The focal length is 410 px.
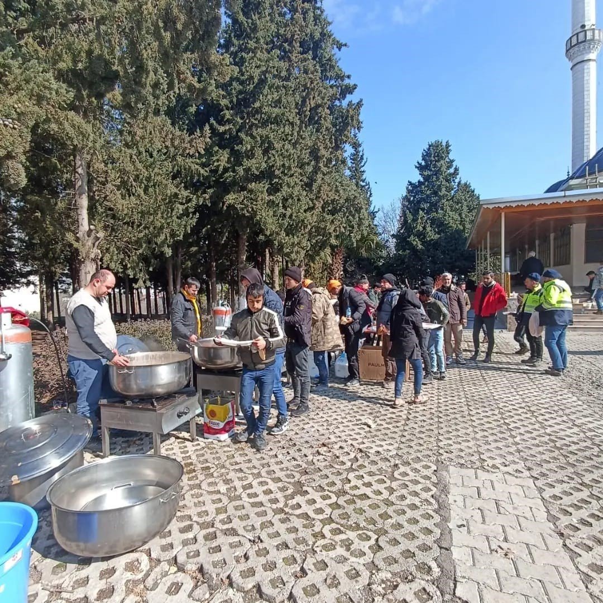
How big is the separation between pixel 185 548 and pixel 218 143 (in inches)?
673

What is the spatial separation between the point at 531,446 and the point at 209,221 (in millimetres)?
16005

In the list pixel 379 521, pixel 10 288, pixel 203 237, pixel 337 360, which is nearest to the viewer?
pixel 379 521

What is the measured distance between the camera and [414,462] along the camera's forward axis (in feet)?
12.9

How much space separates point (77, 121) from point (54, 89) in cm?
99

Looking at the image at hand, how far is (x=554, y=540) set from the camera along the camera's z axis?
2.75 m

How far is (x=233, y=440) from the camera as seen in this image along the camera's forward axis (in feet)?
14.8

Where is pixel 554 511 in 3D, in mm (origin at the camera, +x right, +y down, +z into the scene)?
(1921, 1595, 3088)

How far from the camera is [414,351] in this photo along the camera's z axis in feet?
18.0

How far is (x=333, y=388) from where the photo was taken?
6660 millimetres

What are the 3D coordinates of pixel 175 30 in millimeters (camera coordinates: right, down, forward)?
(-2555, -5501, 8258)

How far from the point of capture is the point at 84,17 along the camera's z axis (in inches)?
321

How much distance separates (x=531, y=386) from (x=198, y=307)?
17.7ft

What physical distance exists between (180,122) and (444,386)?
50.6 feet

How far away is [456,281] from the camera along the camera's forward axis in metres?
31.8

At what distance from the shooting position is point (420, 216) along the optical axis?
32.9 meters

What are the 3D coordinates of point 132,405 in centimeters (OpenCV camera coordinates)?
(-157, 96, 378)

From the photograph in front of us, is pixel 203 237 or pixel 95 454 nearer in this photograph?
pixel 95 454

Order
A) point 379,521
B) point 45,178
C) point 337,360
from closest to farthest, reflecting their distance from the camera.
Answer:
point 379,521, point 337,360, point 45,178

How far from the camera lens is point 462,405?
5680 mm

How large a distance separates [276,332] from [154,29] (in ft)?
23.8

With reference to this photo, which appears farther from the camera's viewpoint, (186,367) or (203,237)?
(203,237)

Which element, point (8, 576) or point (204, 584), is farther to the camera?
point (204, 584)
